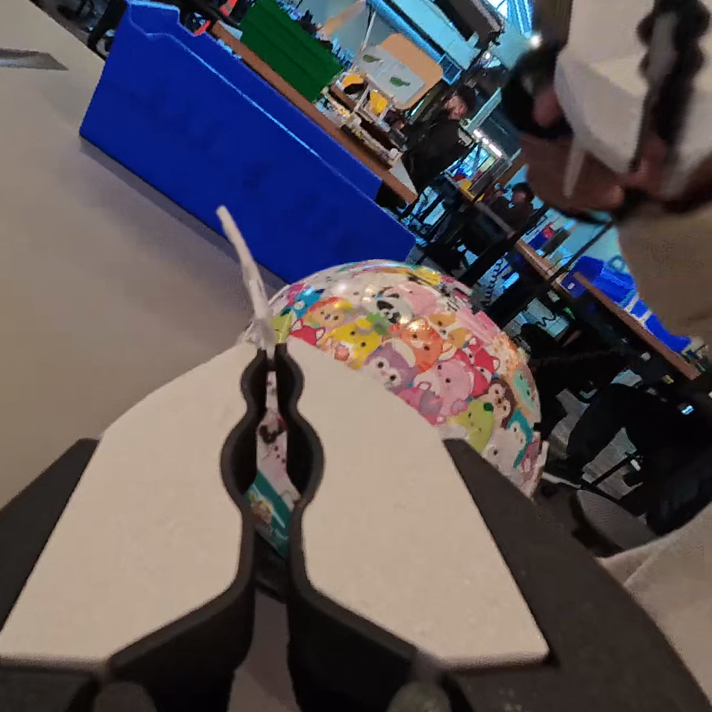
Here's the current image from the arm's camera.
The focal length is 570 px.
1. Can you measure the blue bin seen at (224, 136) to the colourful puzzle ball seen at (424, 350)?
33.5 centimetres.
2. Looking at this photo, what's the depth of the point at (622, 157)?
19.1 centimetres.
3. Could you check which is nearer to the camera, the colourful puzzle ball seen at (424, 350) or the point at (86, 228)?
The colourful puzzle ball seen at (424, 350).
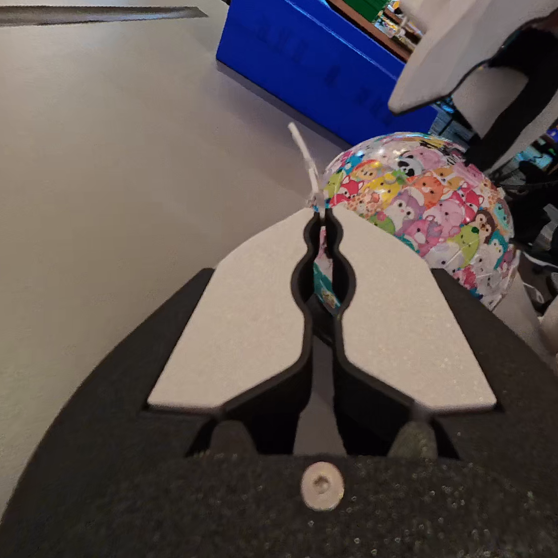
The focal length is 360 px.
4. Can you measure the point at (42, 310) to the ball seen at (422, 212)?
17.1 centimetres.
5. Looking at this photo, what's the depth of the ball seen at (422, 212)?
15.4 centimetres.
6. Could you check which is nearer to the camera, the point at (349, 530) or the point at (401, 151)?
The point at (349, 530).
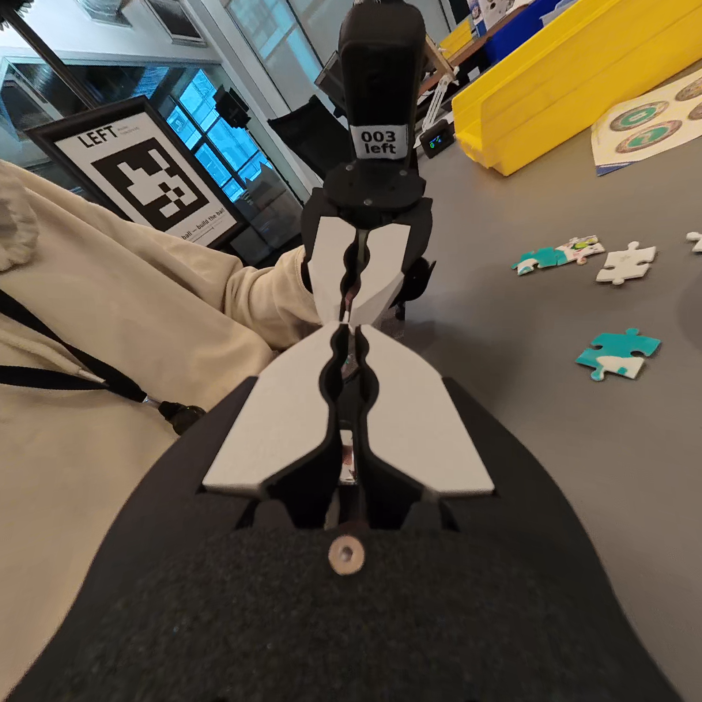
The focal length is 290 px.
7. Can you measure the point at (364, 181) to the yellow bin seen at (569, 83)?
33.1 centimetres.
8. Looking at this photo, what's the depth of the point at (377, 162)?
22.4 centimetres.
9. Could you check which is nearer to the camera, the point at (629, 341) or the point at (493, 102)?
The point at (629, 341).
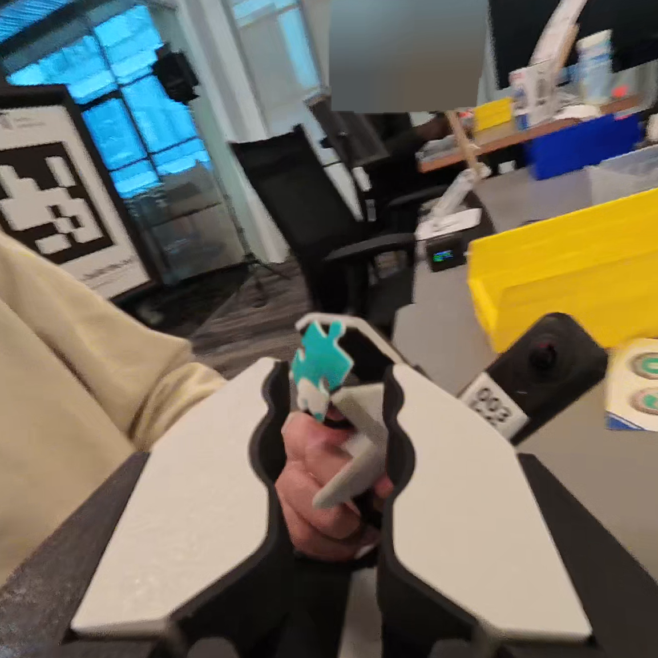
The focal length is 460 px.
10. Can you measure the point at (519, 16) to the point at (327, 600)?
397.7 centimetres.
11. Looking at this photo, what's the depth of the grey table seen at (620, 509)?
30.4 centimetres.
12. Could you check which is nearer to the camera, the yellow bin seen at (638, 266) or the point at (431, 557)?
The point at (431, 557).
